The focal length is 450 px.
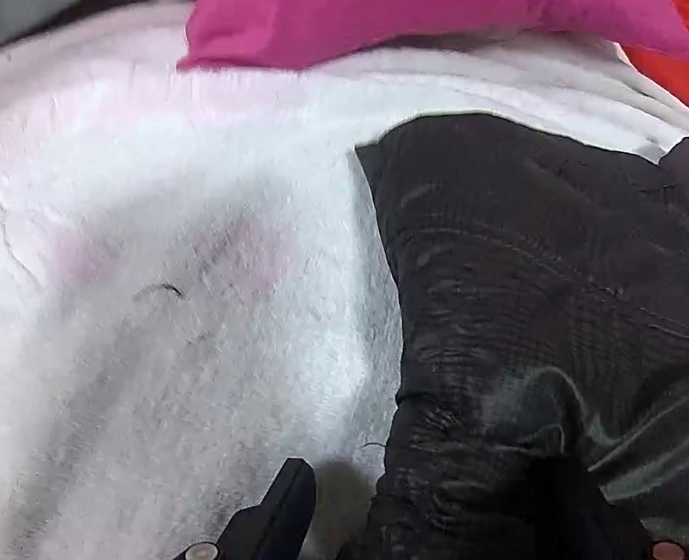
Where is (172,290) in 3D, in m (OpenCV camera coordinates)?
(-0.064, 0.002, 0.156)

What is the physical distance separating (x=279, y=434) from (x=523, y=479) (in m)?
0.074

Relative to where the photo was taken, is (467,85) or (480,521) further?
(467,85)

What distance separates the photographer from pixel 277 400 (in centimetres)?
13.7

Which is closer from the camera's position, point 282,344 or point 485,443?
point 485,443

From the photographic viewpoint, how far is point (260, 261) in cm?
16.7

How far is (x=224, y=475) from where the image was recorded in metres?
0.122

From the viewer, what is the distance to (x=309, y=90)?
0.240m

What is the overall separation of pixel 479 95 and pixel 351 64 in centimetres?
8.6

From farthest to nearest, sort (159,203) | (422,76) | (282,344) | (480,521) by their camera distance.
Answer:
(422,76) → (159,203) → (282,344) → (480,521)

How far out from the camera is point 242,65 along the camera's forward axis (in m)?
0.248

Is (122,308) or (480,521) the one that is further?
(122,308)

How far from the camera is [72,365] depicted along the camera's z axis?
0.136 meters

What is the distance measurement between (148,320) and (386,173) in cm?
10.9

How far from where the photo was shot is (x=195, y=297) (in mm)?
156

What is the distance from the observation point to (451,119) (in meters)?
0.193

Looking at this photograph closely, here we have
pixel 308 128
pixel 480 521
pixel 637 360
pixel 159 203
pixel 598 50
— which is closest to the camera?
pixel 480 521

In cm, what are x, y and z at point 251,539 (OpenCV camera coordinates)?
(-2.1, 5.0, 7.7)

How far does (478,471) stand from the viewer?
0.324ft

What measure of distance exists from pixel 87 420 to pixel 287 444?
71mm

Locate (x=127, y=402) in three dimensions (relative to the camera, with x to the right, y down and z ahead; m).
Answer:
(-0.074, 0.037, 0.132)

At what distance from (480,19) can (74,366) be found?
316 mm

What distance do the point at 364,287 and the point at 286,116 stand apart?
0.368 feet
